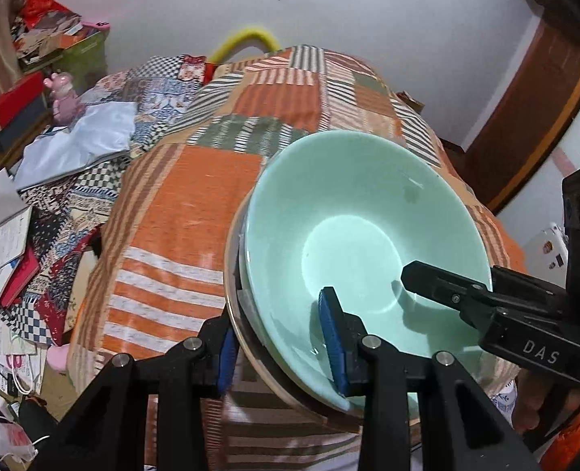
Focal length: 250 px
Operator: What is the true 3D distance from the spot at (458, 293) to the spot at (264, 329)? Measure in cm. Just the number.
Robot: 10.1
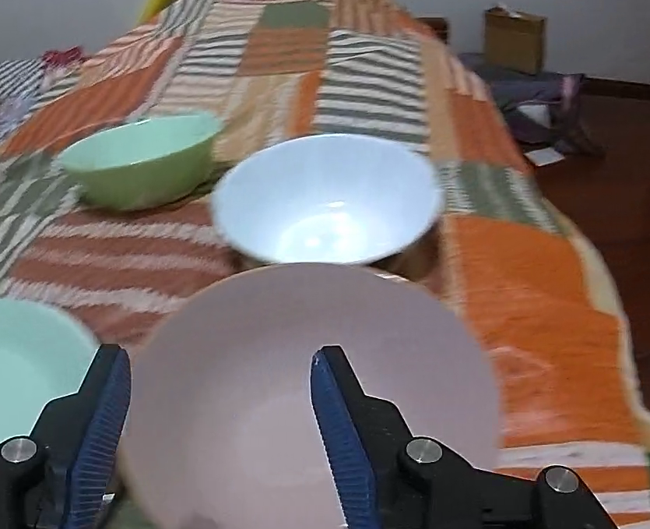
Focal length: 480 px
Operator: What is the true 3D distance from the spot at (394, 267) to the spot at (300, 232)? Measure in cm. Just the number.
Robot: 8.4
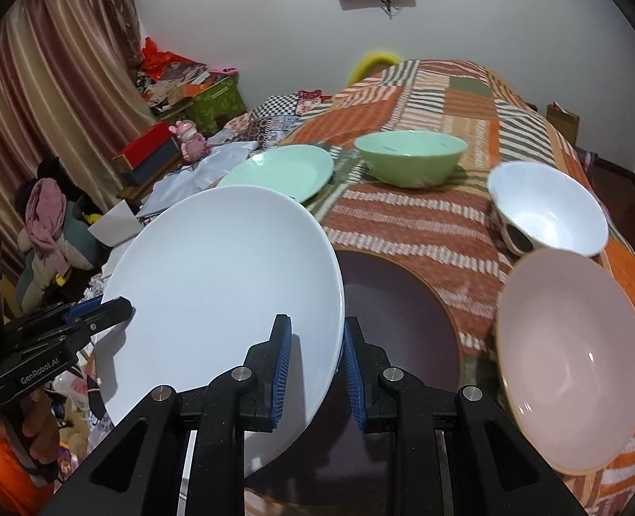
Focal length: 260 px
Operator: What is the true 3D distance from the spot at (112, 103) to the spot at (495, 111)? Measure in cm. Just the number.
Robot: 198.0
